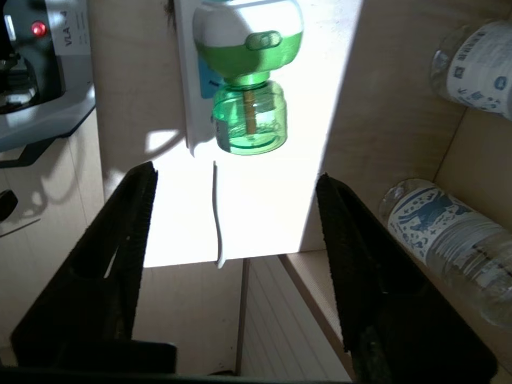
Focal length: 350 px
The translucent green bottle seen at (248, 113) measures 4.2cm across.
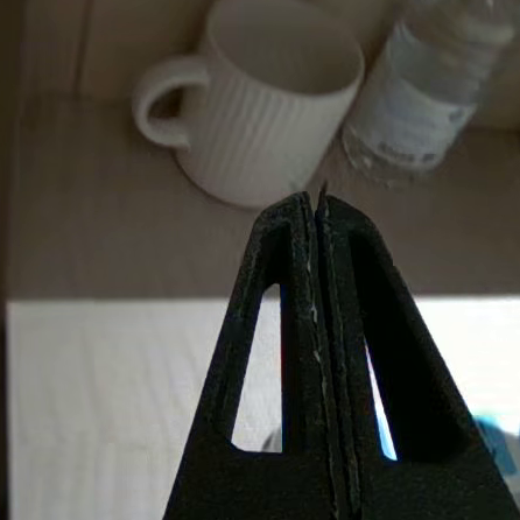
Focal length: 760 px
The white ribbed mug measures 12.4cm across.
